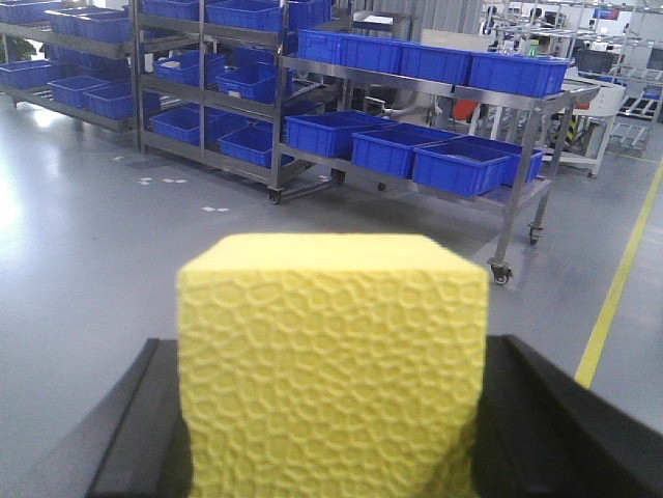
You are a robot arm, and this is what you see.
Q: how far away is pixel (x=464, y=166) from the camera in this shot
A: Its depth is about 2.26 m.
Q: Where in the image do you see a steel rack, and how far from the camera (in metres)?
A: (x=524, y=156), 2.15 m
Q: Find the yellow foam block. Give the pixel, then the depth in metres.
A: (x=332, y=343), 0.08 m
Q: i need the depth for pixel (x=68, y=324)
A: Around 1.82 m.
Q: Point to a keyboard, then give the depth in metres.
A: The camera can't see the keyboard from here.
